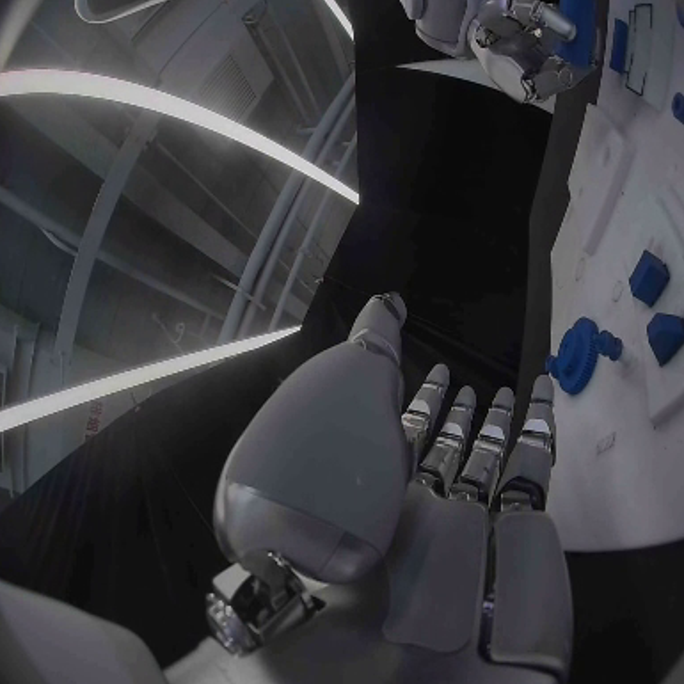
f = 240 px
Compared with the spot at (572, 372), the spot at (537, 125) is farther from the lens by 50.8 cm.
In this image, the depth of the spot at (569, 270) is roughly 18.0 cm.
The depth of the spot at (555, 345) is 18.6 cm.
The Euclidean distance from the spot at (537, 125) to the spot at (569, 270) measures 100.2 cm.
